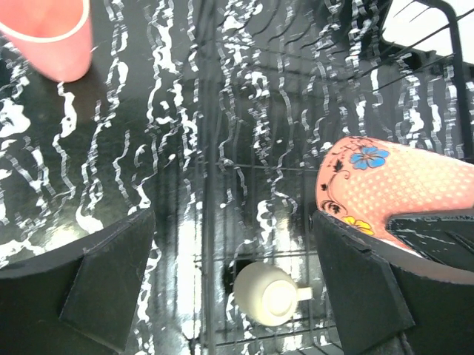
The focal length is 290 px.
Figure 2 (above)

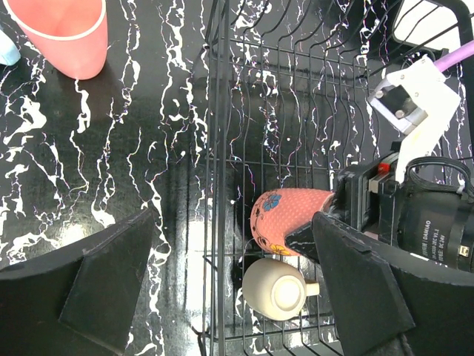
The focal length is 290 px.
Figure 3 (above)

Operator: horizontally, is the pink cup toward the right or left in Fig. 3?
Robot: left
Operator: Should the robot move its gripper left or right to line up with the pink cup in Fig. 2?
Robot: left
